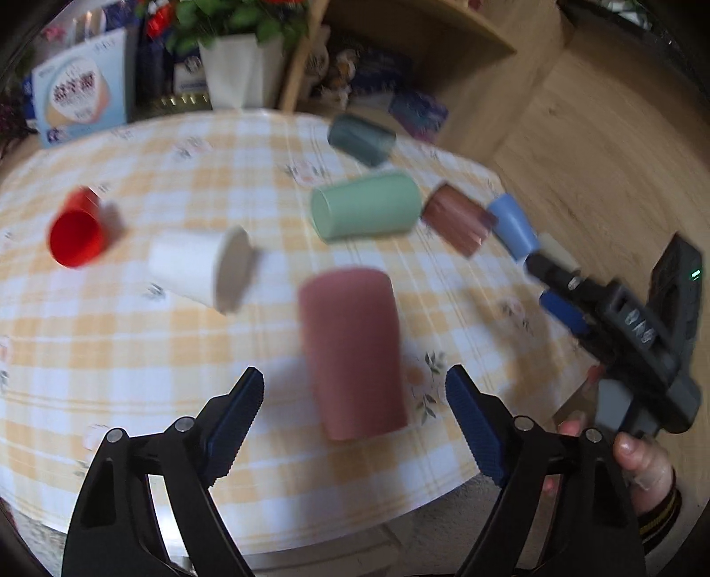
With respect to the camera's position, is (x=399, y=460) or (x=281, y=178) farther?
(x=281, y=178)

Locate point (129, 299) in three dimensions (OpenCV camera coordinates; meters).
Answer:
(-0.192, 0.004, 0.176)

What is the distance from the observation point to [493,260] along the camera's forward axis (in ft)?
1.25

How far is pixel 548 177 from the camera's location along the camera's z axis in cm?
47.6

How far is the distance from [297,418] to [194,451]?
127 millimetres

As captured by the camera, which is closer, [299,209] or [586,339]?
[586,339]

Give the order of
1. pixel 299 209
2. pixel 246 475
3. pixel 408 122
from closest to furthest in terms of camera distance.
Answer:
pixel 246 475, pixel 299 209, pixel 408 122

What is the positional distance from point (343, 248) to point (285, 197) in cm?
9.7

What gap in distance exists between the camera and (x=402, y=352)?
0.24m

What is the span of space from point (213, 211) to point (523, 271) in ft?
1.54

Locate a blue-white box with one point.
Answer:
(82, 98)

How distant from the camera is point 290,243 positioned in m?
0.27

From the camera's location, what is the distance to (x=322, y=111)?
55.5 centimetres

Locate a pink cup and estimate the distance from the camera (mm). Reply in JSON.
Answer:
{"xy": [353, 351], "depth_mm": 160}

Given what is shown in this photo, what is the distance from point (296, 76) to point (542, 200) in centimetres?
58.5

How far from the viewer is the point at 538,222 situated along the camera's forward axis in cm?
52.5

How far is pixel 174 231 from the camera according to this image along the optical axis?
17.1 cm

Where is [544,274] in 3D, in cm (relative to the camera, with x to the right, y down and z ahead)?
(12.0, -1.3, 14.0)

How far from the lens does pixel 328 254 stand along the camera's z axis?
10.78 inches
